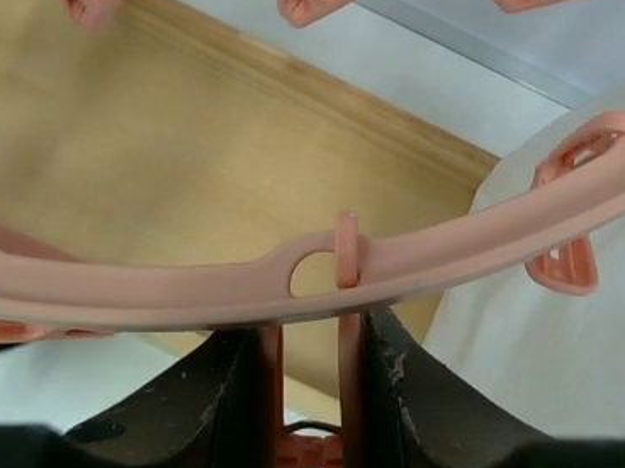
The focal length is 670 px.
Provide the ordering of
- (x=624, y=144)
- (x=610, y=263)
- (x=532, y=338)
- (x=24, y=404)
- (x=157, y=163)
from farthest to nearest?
(x=157, y=163), (x=24, y=404), (x=532, y=338), (x=610, y=263), (x=624, y=144)

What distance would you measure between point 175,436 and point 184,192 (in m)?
0.456

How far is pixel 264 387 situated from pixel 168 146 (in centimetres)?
44.3

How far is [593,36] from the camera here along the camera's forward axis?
0.551 m

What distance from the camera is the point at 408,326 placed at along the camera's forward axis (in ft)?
1.692

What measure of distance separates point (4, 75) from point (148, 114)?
0.377 ft

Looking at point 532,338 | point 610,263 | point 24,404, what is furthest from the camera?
point 24,404

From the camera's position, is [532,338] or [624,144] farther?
[532,338]

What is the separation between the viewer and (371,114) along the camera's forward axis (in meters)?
0.511

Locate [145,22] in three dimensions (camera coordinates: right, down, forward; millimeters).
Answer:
(-134, -170, 530)

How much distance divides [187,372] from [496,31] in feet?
1.869

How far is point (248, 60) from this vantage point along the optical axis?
51.7 cm

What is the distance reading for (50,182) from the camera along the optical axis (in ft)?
1.655

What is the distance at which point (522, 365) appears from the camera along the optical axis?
1.196ft

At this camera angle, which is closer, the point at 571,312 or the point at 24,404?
the point at 571,312

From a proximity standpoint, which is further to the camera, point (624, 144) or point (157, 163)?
point (157, 163)

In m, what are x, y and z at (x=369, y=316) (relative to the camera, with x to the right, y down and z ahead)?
(0.011, 0.015, 0.124)

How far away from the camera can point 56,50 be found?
53.1cm

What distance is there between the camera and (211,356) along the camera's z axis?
10.3 centimetres

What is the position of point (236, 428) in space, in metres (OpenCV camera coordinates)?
(-0.009, 0.022, 0.077)

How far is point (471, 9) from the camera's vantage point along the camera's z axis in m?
0.582

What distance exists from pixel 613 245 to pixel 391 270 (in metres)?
0.236

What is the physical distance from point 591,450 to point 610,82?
2.077 ft
